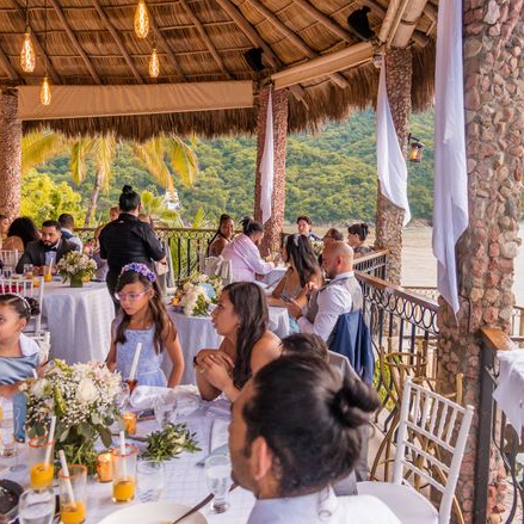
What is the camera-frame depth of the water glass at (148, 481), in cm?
183.6
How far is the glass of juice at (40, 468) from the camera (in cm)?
178.6
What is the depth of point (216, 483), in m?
1.739
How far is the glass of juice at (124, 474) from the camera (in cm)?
183.0
